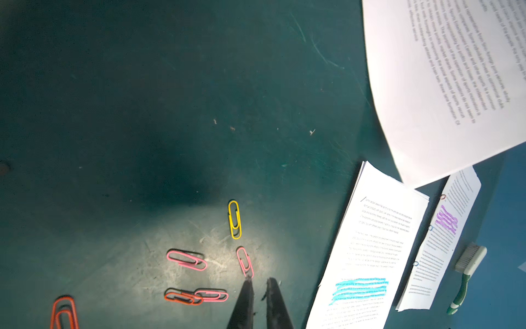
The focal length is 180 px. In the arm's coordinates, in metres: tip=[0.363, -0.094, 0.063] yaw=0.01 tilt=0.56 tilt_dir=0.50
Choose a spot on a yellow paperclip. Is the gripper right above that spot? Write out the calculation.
Yellow paperclip: pixel (233, 227)
Spot straight below the gripper: (226, 236)
Gap right in the picture ≈ 0.005 m
Gap up in the picture ≈ 0.006 m
Picture right, in the arm's axes = (cos(yaw), sin(yaw)) = (cos(0.01), sin(0.01)) = (1.000, 0.010)
Picture up, in the arm's axes = (-sin(yaw), cos(yaw)) = (-0.010, 1.000)
Move = gap right * picture right + gap up * picture up = 0.005 * (1.000, 0.010) + 0.006 * (-0.010, 1.000) = (0.005, 0.006) m
Goal = tip + move = (0.363, -0.094) + (0.005, 0.006) = (0.368, -0.088) m
Distance to move = sqrt(0.005^2 + 0.006^2) = 0.008 m
Lined up (within 0.02 m)? 0.008 < 0.02, so yes
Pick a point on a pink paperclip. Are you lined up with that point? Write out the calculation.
Pink paperclip: pixel (192, 265)
Spot straight below the gripper: (226, 236)
Gap right in the picture ≈ -0.026 m
Gap up in the picture ≈ -0.014 m
Picture right, in the arm's axes = (cos(yaw), sin(yaw)) = (cos(0.01), sin(0.01)) = (1.000, 0.010)
Picture up, in the arm's axes = (-sin(yaw), cos(yaw)) = (-0.010, 1.000)
Move = gap right * picture right + gap up * picture up = -0.026 * (1.000, 0.010) + (-0.014) * (-0.010, 1.000) = (-0.026, -0.014) m
Goal = tip + move = (0.363, -0.094) + (-0.026, -0.014) = (0.337, -0.108) m
Distance to move = sqrt((-0.026)^2 + (-0.014)^2) = 0.030 m
Lined up (within 0.02 m)? 0.030 >= 0.02, so no
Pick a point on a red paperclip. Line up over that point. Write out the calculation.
Red paperclip: pixel (72, 312)
Spot straight below the gripper: (226, 236)
Gap right in the picture ≈ -0.092 m
Gap up in the picture ≈ -0.020 m
Picture right, in the arm's axes = (cos(yaw), sin(yaw)) = (cos(0.01), sin(0.01)) = (1.000, 0.010)
Picture up, in the arm's axes = (-sin(yaw), cos(yaw)) = (-0.010, 1.000)
Move = gap right * picture right + gap up * picture up = -0.092 * (1.000, 0.010) + (-0.020) * (-0.010, 1.000) = (-0.092, -0.021) m
Goal = tip + move = (0.363, -0.094) + (-0.092, -0.021) = (0.271, -0.115) m
Distance to move = sqrt((-0.092)^2 + (-0.021)^2) = 0.094 m
Lined up before moving (within 0.02 m)? 0.094 >= 0.02, so no
